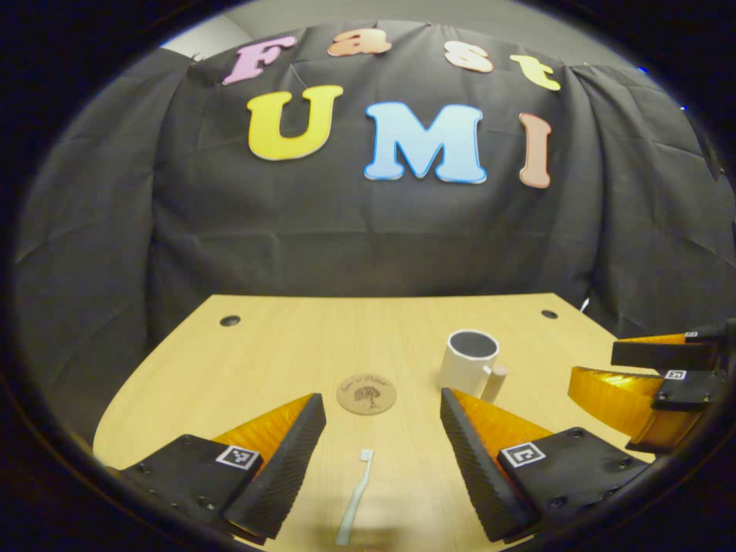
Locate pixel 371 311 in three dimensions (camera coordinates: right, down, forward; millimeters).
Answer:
(9, 110, 669)

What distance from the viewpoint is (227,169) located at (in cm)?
73.7

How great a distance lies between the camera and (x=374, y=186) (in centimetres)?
75.3

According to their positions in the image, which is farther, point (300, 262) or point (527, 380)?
point (300, 262)

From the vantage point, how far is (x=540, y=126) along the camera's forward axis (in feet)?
1.964

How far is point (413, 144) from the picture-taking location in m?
0.706

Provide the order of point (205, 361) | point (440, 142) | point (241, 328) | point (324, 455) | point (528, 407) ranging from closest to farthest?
point (324, 455)
point (528, 407)
point (205, 361)
point (241, 328)
point (440, 142)

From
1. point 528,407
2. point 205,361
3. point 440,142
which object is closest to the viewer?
point 528,407

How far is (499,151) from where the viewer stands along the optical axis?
671 mm

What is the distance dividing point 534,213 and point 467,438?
0.909 m

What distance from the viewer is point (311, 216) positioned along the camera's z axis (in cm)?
78.8

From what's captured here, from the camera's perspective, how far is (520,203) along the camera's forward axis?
0.708 meters

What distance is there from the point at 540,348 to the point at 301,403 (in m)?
0.572

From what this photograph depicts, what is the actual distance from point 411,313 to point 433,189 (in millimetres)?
452

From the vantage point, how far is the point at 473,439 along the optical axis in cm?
7.3

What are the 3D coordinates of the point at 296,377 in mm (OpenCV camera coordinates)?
(-134, 211, 410)

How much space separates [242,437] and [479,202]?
0.873 meters

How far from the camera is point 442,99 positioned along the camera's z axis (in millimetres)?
645

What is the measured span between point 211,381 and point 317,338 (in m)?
0.263

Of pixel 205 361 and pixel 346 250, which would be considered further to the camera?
pixel 346 250

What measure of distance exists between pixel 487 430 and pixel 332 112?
95.8 centimetres

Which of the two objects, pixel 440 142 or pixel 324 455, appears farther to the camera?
pixel 440 142

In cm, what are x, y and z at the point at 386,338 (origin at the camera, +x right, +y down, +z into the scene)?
(4.1, 16.1, 54.9)
